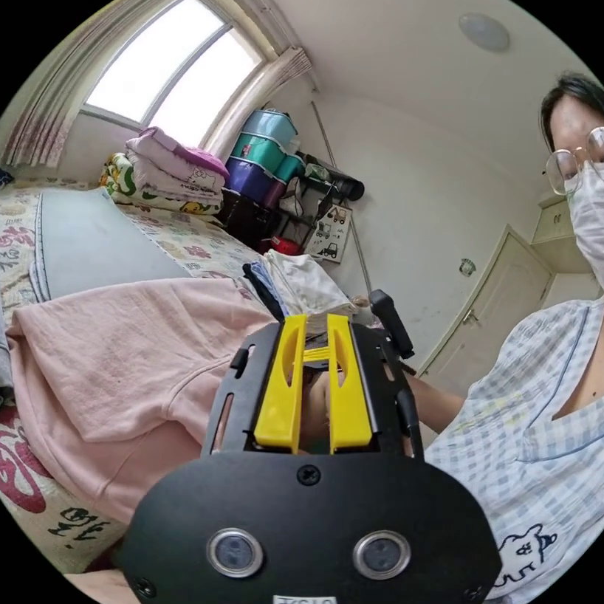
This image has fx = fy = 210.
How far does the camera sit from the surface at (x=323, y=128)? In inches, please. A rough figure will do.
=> 115 inches or so.
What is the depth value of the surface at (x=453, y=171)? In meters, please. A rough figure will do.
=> Estimated at 2.27 meters.
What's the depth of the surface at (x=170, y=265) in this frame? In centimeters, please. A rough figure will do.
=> I'd say 85 centimeters.
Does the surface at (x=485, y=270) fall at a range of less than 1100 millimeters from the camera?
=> No.
